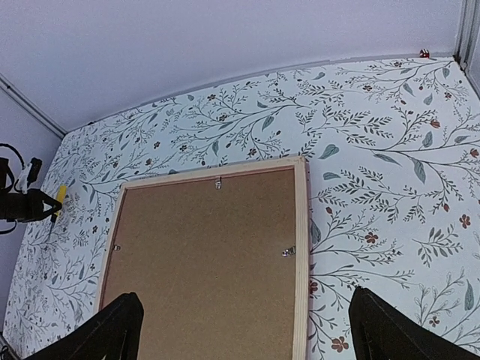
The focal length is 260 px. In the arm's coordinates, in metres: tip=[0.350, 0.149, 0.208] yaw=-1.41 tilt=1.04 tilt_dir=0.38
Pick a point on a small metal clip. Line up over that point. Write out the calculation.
Small metal clip: at (289, 251)
Spot straight below the gripper: (305, 313)
Error right in the picture ≈ -0.014 m
Error up in the picture ≈ 0.073 m
Picture right, in the arm's axes = (cos(yaw), sin(yaw)) = (cos(-1.41), sin(-1.41)) = (0.160, -0.987)
Picture up, in the arm's axes = (-sin(yaw), cos(yaw)) = (0.987, 0.160)
Move = error right × picture right + error up × picture up = -0.014 × (0.160, -0.987) + 0.073 × (0.987, 0.160) = (0.070, 0.025) m
New position = tip + move = (0.350, 0.149) + (0.070, 0.025) = (0.420, 0.174) m
Length of the move = √(0.070² + 0.025²) = 0.074 m
Lined up before the move (within 0.02 m)? 0.074 ≥ 0.02, so no
